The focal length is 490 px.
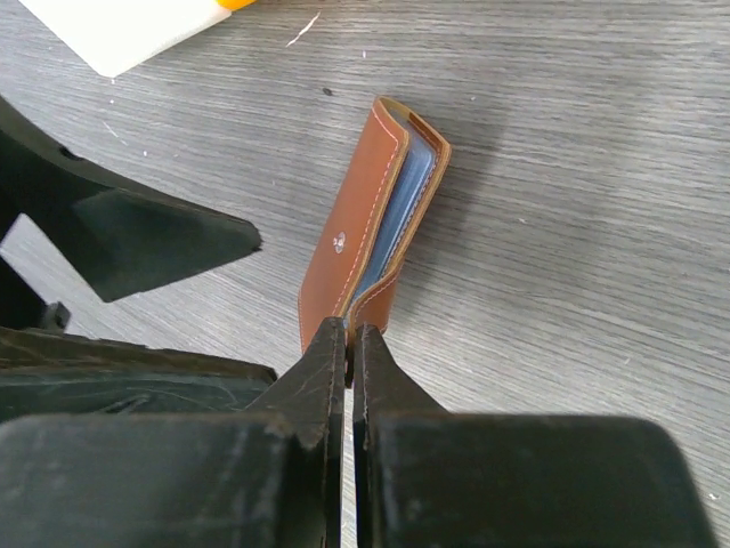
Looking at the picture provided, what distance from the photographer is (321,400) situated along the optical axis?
86 millimetres

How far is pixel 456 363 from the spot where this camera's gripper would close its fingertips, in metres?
0.091

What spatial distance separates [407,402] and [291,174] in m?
0.204

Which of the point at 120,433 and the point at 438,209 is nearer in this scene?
the point at 120,433

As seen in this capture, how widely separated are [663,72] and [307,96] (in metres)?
0.160

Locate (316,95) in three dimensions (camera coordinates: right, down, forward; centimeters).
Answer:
(-2.5, -9.1, 25.2)

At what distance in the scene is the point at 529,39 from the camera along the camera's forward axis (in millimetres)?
189

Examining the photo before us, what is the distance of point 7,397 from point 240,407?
6.0 cm

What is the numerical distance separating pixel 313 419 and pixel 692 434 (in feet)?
0.535

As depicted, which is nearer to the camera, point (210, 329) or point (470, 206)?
point (470, 206)

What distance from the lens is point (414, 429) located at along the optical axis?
0.110 ft

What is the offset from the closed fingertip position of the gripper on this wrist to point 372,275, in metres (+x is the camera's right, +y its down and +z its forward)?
(0.007, -0.017, 0.024)

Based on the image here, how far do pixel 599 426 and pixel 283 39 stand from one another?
0.882 feet

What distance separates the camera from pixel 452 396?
0.229m

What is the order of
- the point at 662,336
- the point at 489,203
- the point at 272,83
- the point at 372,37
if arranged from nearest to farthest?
1. the point at 662,336
2. the point at 489,203
3. the point at 372,37
4. the point at 272,83

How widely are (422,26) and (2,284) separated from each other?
7.78 inches

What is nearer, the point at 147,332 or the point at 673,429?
the point at 673,429

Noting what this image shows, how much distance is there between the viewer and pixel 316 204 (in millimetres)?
261

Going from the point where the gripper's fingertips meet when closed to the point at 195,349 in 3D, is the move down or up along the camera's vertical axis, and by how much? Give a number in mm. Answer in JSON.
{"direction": "down", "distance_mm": 35}

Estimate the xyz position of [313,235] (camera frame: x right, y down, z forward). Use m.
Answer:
(-0.028, -0.020, 0.265)

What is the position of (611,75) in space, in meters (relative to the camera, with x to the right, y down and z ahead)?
(0.088, -0.070, 0.175)

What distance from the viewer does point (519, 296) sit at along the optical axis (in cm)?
20.5

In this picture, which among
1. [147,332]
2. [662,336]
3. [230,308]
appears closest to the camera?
[662,336]

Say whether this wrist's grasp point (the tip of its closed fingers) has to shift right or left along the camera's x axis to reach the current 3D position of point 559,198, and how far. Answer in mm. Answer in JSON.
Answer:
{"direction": "right", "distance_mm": 79}

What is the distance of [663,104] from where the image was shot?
16.7 cm

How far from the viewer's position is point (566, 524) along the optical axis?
0.030 metres

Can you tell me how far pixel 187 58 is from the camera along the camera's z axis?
0.306 m
